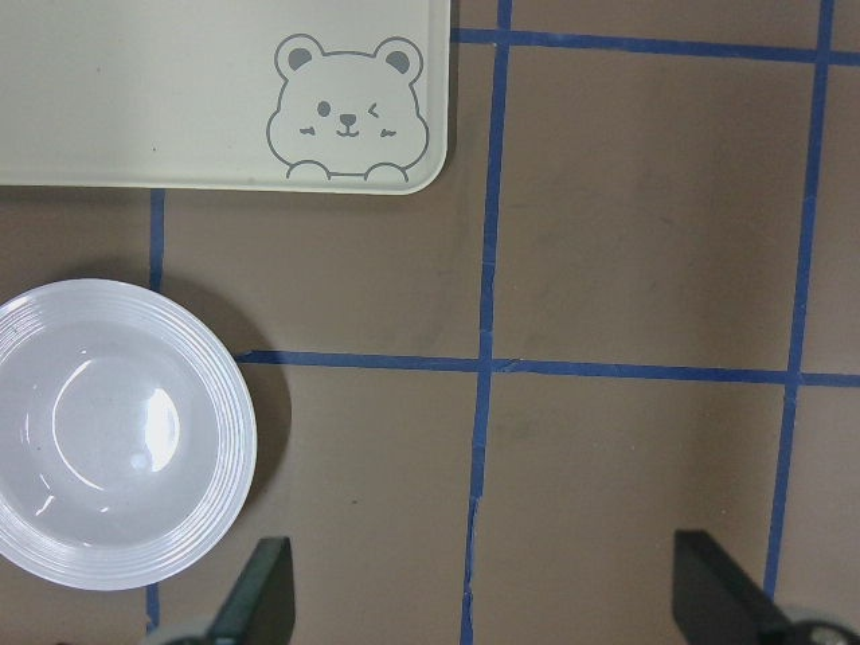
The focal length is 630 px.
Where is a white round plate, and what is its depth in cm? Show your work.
Pixel: (114, 438)
Endpoints: (128, 284), (128, 587)
Size in pixels = 587 - 284 = 303 px
Real size ≈ 22.3 cm
Depth = focal length × real size / size in pixels = 630 × 22.3 / 303 = 46.4 cm
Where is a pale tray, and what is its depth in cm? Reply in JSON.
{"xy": [163, 109], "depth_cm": 44.5}
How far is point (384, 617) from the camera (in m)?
0.493
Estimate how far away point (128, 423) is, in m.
0.464
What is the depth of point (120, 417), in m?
0.463
